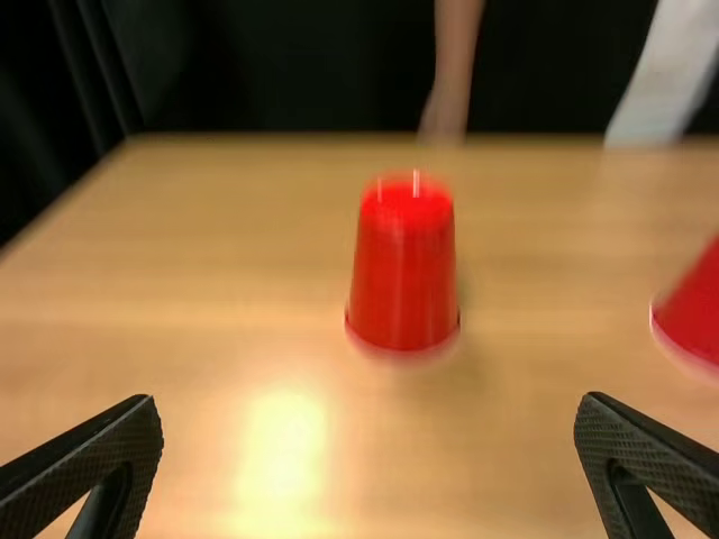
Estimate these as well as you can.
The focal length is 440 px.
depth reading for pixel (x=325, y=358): 33.5 cm
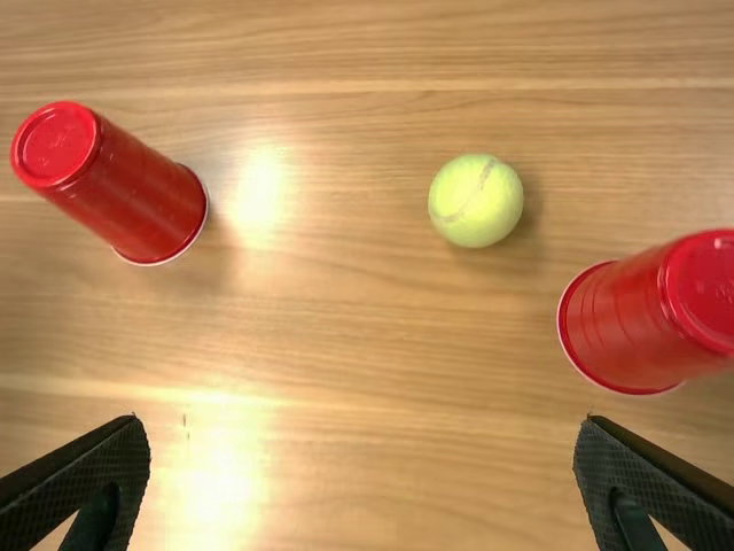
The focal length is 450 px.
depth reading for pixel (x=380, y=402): 32.3 cm
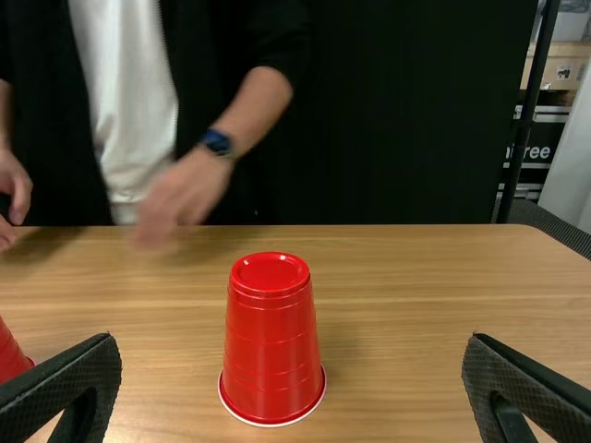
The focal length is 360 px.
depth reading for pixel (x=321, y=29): 76.4 cm
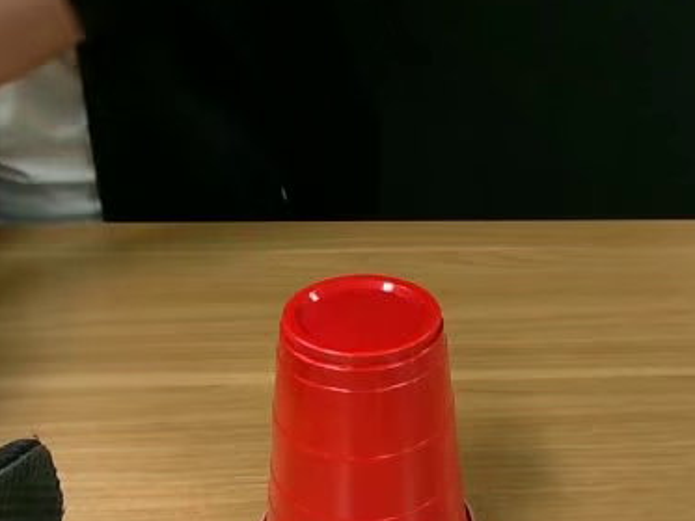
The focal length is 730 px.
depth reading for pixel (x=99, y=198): 69.9 cm
